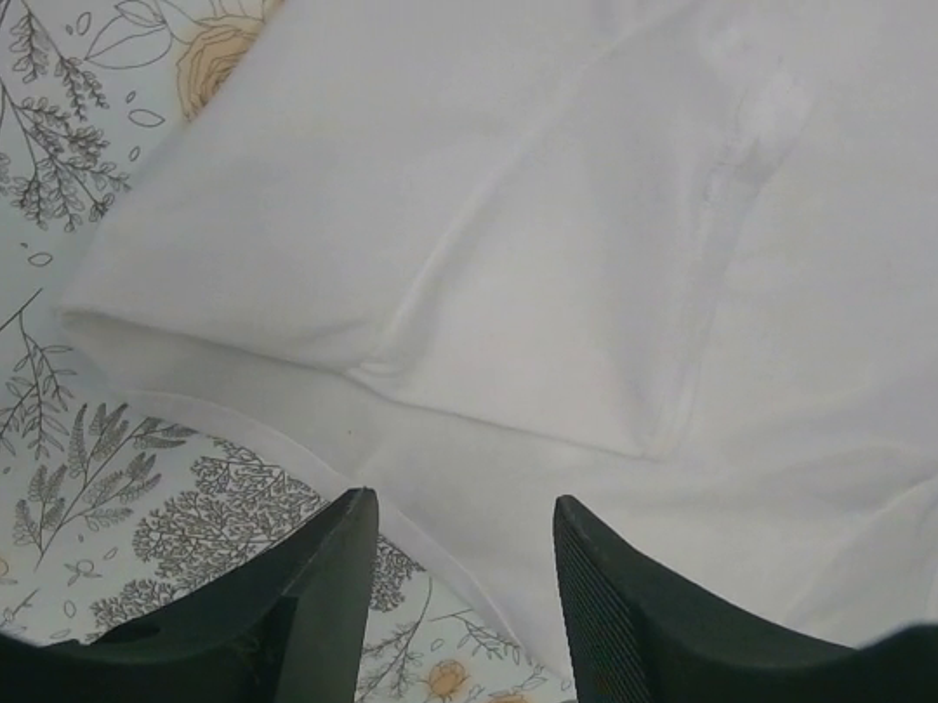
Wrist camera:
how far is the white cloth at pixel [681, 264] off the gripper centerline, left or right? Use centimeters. right by 8.3cm
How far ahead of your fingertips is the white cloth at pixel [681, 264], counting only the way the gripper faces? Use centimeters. 13.2cm
